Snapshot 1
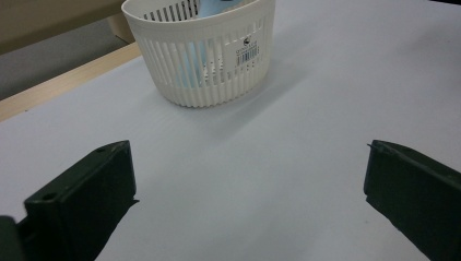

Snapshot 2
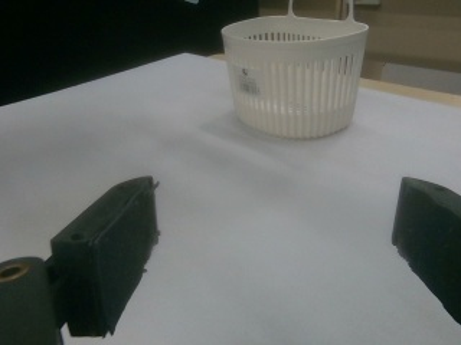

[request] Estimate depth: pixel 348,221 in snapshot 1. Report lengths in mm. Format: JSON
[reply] {"result_mm": 177}
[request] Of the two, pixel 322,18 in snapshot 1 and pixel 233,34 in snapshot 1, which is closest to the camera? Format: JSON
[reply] {"result": "pixel 233,34 in snapshot 1"}
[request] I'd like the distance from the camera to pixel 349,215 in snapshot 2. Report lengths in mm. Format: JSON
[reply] {"result_mm": 232}
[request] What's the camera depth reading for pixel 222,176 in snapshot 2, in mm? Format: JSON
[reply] {"result_mm": 293}
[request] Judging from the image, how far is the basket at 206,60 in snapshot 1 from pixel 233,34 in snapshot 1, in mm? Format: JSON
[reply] {"result_mm": 33}
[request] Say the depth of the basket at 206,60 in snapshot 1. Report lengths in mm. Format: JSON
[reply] {"result_mm": 221}
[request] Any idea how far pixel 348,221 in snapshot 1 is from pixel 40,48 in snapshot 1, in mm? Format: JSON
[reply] {"result_mm": 2483}
